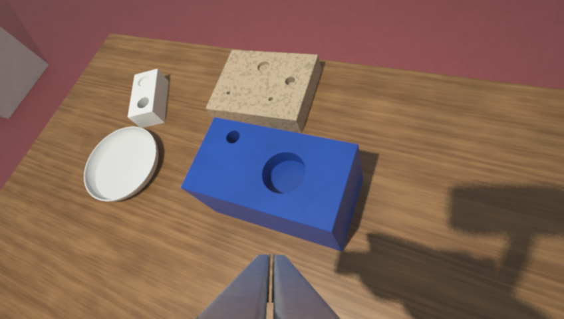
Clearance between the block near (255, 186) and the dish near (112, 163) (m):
0.098
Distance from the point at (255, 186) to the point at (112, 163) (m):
0.256
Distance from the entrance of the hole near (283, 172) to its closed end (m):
0.018
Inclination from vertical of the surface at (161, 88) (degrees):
0
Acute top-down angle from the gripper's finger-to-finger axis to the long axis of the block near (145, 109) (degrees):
85
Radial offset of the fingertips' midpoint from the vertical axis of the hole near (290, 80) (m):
0.235
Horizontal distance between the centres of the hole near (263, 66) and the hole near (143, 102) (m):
0.169
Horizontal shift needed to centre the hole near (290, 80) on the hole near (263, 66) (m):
0.045
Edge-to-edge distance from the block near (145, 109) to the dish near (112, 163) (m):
0.008
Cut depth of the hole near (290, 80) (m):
0.010
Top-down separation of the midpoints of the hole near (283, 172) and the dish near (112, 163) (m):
0.243
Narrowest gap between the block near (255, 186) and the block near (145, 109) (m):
0.132
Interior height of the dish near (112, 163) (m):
0.012
